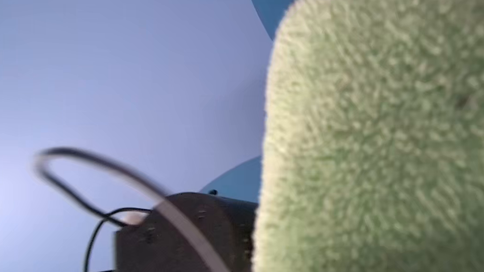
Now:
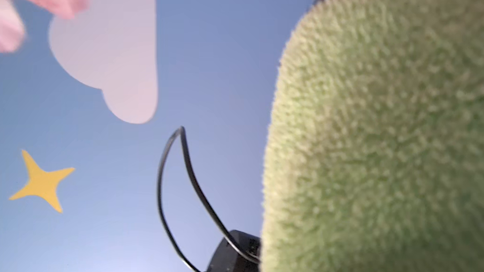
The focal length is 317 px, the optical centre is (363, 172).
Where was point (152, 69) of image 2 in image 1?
out of view
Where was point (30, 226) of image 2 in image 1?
out of view
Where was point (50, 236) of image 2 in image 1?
out of view
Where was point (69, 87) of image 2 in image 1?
out of view
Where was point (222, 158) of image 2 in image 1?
out of view
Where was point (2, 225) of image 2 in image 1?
out of view
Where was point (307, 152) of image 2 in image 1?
moved
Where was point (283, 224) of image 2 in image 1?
moved
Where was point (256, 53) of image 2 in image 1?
out of view
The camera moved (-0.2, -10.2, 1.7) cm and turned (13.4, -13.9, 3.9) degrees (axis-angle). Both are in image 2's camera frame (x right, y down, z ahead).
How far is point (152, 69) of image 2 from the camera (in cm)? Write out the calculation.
In image 1: out of view, so can't triangulate
Depth by eye: about 61.9 cm
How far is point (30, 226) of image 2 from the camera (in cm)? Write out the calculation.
In image 1: out of view, so can't triangulate
Depth by eye: about 57.9 cm
